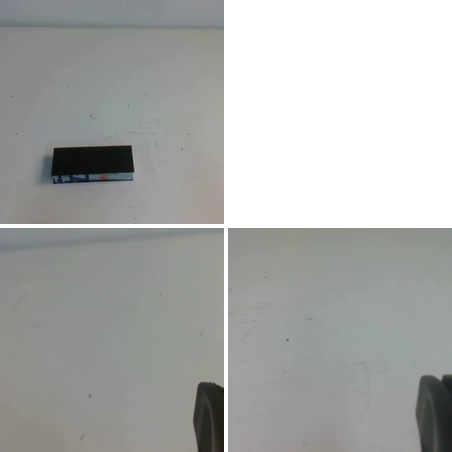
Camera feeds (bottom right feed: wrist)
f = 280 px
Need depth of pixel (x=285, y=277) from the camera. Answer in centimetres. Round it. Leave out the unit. 50
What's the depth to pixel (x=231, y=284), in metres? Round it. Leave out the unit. 0.50
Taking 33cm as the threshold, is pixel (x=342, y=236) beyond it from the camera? Yes.
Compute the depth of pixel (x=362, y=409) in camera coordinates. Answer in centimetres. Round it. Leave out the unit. 29
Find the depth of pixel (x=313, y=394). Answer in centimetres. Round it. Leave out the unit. 31
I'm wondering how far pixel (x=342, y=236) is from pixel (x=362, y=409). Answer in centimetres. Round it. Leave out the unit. 44
